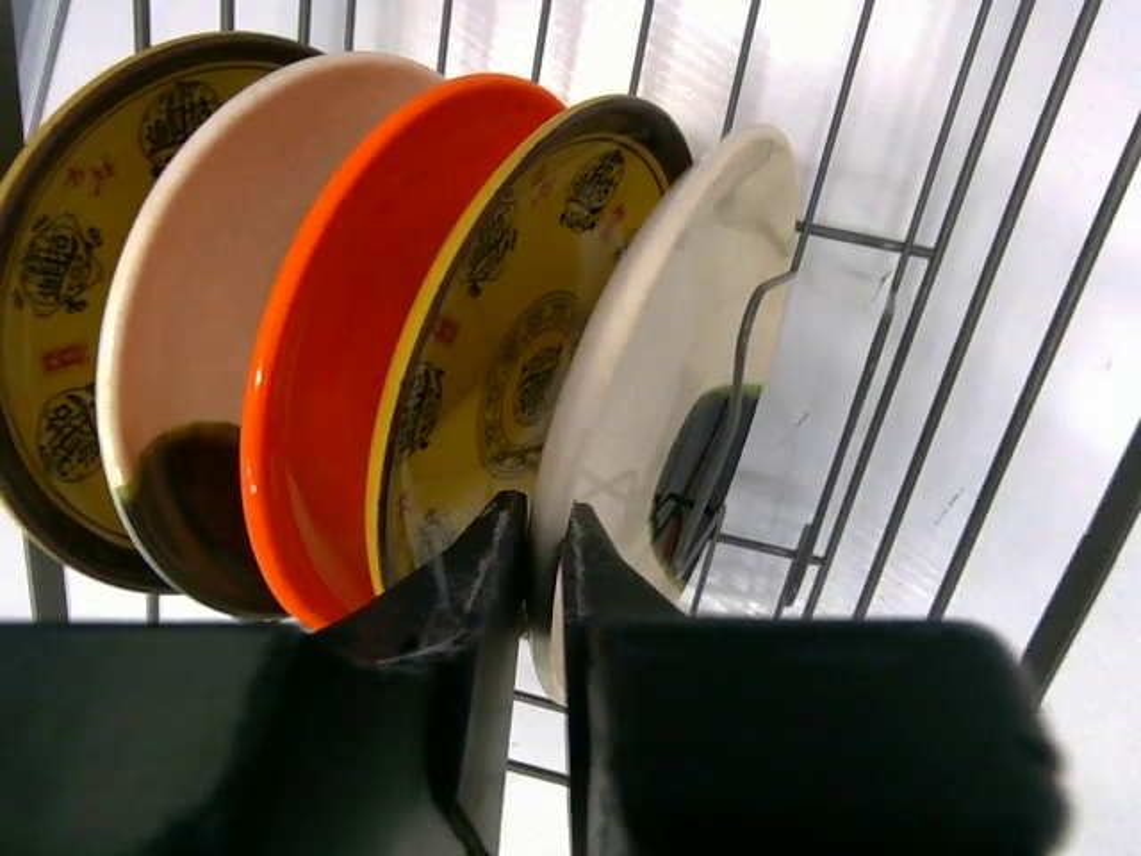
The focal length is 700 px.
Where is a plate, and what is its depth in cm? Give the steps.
Position in the image: (223, 213)
Edges: (159, 571), (313, 57)
Apparent size = √((313 − 159)² + (571 − 57)²) = 537 px
Actual size ≈ 11.1 cm
Distance from the camera = focal length × actual size ÷ apparent size = 700 × 11.1 ÷ 537 = 14.5 cm
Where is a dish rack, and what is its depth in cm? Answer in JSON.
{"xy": [806, 557], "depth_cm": 27.3}
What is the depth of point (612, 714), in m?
0.033
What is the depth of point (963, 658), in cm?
3.4
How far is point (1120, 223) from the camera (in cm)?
21.9
